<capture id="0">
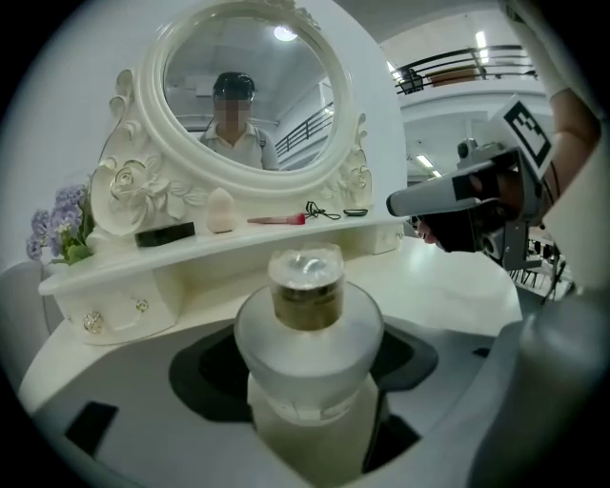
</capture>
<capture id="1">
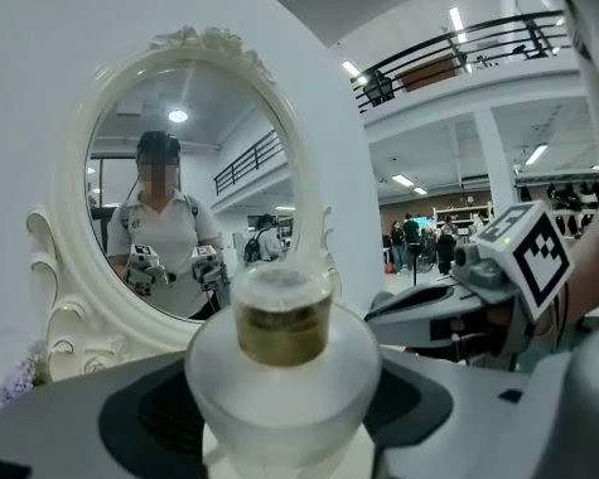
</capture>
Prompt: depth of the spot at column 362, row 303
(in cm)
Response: 72.8

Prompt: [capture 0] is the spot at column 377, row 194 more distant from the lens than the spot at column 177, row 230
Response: yes

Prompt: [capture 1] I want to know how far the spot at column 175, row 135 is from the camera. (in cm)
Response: 29.8

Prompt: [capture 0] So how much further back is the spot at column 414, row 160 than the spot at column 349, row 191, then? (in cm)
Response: 305.7

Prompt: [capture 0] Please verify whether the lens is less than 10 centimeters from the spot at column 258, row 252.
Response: no

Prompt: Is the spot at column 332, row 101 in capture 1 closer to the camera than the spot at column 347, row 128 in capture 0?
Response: no

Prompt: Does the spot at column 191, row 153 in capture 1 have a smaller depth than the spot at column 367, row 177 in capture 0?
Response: yes

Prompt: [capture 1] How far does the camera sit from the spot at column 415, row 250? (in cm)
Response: 278.4

